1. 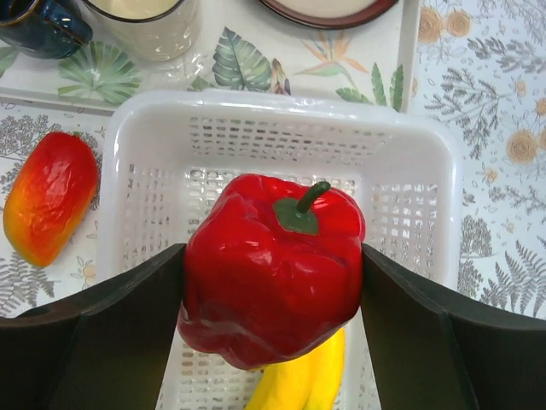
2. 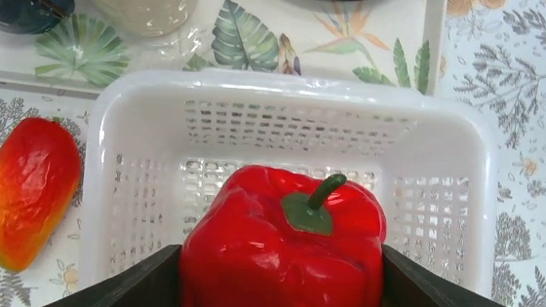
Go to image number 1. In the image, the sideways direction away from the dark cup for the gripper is right.
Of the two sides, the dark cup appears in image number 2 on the left.
